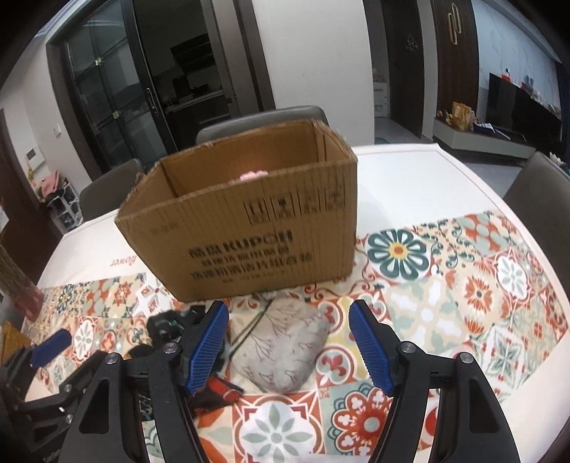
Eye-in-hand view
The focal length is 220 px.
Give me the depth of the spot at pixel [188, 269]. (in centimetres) approx. 21.9 cm
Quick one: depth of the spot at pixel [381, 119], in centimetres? approx. 273.3 cm
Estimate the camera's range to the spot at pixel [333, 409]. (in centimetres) approx. 16.2 cm
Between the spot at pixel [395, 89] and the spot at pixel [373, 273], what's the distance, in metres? approx. 3.369 m
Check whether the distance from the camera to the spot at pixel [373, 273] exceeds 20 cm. yep
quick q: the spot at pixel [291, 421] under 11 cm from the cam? nope
